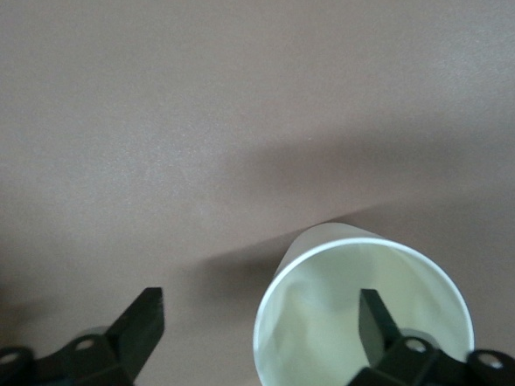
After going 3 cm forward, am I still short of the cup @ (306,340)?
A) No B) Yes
A
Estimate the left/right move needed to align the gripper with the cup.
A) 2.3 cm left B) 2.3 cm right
B
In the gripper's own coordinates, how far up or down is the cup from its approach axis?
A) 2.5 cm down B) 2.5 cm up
A
